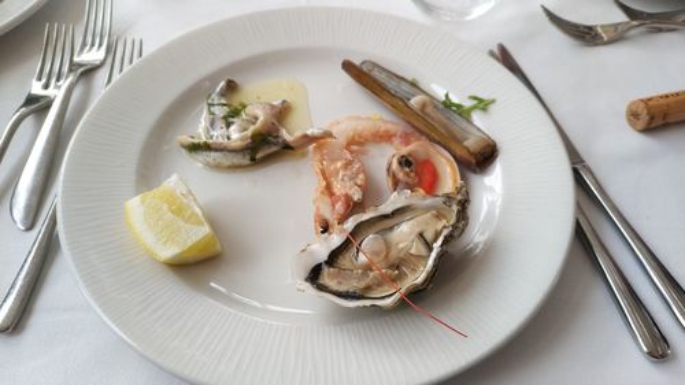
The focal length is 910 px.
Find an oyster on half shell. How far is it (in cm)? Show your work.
Position in the image: (387, 247)
Opposite edges: (304, 289), (467, 204)
Span in the image = sqrt((467 - 304)^2 + (289 - 204)^2) = 184 px
Physical span: about 9.2 cm
Distance = focal length * physical span / span in the image = 910 * 9.2 / 184 = 45.5 cm
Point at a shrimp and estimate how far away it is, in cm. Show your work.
Position in the image: (348, 165)
Opposite edges: (314, 225), (381, 119)
Span in the image = sqrt((381 - 314)^2 + (225 - 119)^2) = 125 px
Physical span: about 7.2 cm
Distance = focal length * physical span / span in the image = 910 * 7.2 / 125 = 52.4 cm
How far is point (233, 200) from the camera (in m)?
0.51
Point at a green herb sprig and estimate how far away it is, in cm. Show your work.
Position in the image: (467, 108)
Opposite edges: (443, 104), (493, 102)
Span in the image = sqrt((493 - 443)^2 + (104 - 102)^2) = 50 px
Physical span: about 3.0 cm
Distance = focal length * physical span / span in the image = 910 * 3.0 / 50 = 54.6 cm
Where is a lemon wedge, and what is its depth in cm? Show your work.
Position in the image: (171, 224)
Opposite edges: (136, 196), (210, 256)
Span in the image = sqrt((210 - 136)^2 + (256 - 196)^2) = 95 px
Physical span: about 4.9 cm
Distance = focal length * physical span / span in the image = 910 * 4.9 / 95 = 46.9 cm
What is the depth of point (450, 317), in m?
0.44
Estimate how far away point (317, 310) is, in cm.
45.5
